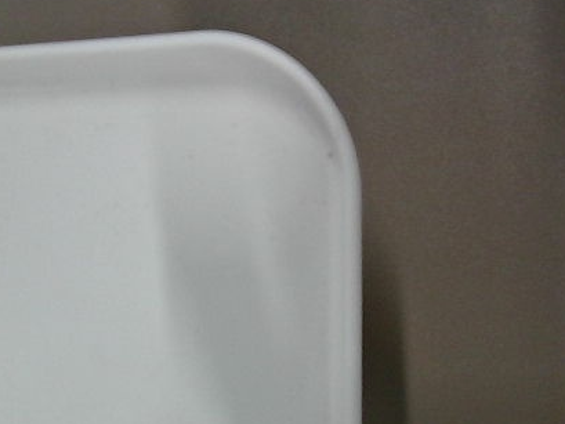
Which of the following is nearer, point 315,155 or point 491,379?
point 315,155

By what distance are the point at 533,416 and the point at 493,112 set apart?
0.10 m

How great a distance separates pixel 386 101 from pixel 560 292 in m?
0.09

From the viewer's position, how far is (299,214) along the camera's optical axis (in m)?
0.20

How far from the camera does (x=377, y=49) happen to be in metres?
0.22

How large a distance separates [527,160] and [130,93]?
13.1 centimetres

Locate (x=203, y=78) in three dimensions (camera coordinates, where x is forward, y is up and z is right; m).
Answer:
(0.202, 0.042, -0.025)

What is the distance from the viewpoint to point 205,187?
0.20m

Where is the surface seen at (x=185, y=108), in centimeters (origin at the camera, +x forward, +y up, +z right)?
(20.3, 3.3, -3.0)

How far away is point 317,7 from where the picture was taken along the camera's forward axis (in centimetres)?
22.4

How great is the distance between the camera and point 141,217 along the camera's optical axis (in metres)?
0.21

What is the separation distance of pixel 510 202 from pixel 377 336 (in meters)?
0.07

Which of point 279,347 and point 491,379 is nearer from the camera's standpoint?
point 279,347

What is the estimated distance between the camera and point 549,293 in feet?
0.69

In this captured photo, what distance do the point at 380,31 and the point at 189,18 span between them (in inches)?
2.81

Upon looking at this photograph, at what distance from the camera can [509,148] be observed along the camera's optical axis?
210 millimetres

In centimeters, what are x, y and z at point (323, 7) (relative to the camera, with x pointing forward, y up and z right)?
(22.3, 7.1, 1.4)

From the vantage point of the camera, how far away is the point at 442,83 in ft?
0.70

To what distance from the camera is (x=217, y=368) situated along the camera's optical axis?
20.2 cm

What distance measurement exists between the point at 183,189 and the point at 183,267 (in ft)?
0.08
